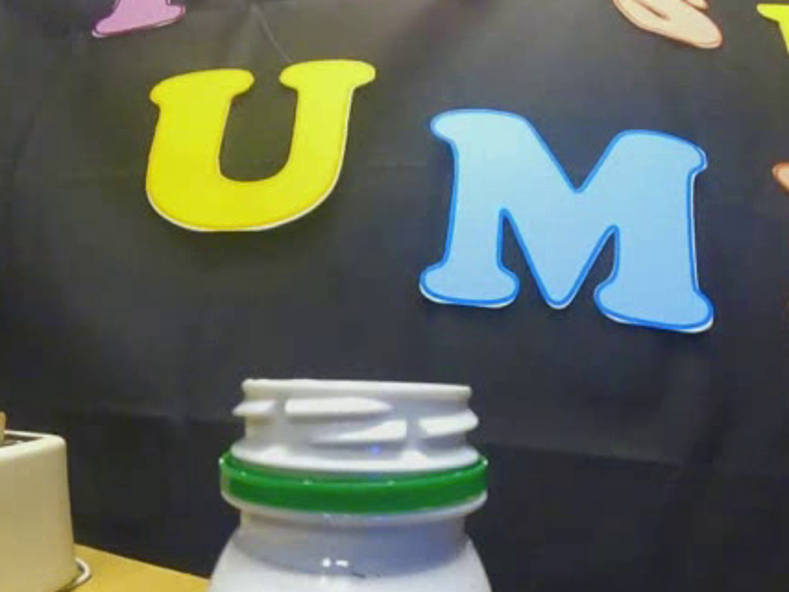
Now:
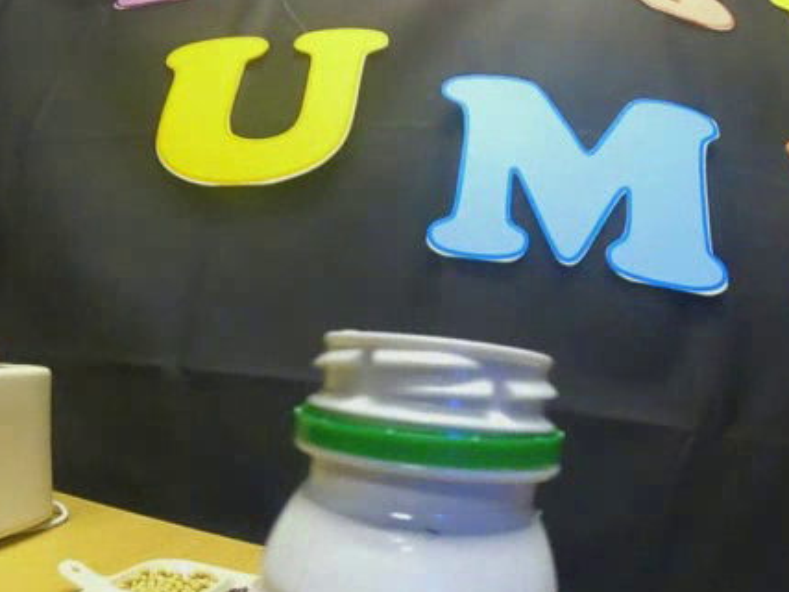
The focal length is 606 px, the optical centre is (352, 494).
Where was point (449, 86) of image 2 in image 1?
[438, 121]
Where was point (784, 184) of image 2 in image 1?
[769, 210]
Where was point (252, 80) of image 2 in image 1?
[239, 117]
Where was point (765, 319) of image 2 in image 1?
[749, 351]
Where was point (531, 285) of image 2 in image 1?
[521, 330]
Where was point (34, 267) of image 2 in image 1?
[31, 312]
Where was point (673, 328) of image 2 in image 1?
[659, 366]
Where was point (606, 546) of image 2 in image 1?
[597, 585]
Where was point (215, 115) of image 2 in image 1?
[204, 155]
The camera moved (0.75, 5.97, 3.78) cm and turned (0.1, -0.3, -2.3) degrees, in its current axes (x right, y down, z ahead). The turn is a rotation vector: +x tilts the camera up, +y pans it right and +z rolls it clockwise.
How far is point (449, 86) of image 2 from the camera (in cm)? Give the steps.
In image 1: (438, 121)
Lens distortion: too large to triangulate
Depth by eye ≈ 60.2 cm
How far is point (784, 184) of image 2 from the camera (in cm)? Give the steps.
In image 1: (769, 210)
Lens distortion: too large to triangulate
Depth by eye ≈ 51.2 cm
